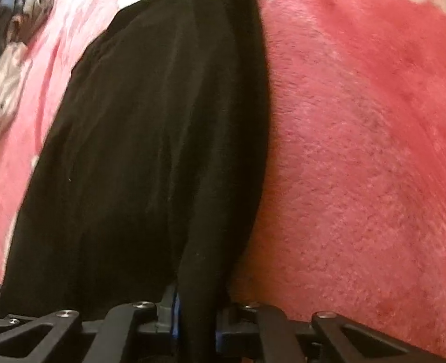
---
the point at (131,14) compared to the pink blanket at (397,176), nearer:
The pink blanket at (397,176).
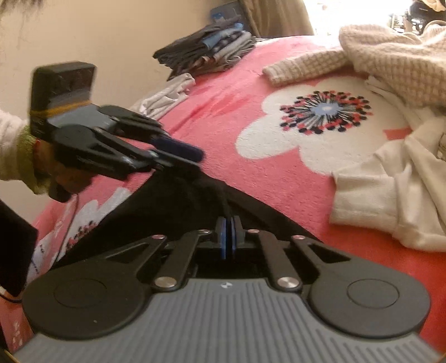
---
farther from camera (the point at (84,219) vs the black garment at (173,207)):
The point at (84,219).
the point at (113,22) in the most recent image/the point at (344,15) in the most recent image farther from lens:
The point at (344,15) in the most recent image.
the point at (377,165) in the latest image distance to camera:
0.152 metres.
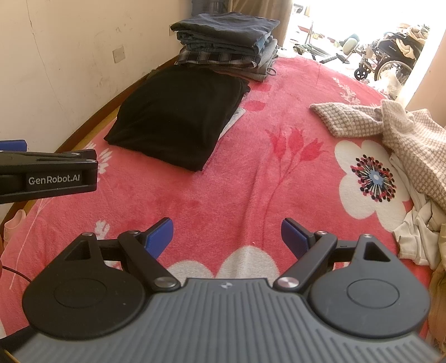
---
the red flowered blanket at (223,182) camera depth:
0.330 metres.
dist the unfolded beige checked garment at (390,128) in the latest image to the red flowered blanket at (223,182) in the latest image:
0.425 metres.
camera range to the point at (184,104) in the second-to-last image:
0.447 metres.
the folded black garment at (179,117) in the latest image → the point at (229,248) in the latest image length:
0.230 metres.
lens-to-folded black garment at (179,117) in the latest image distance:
0.347 metres.
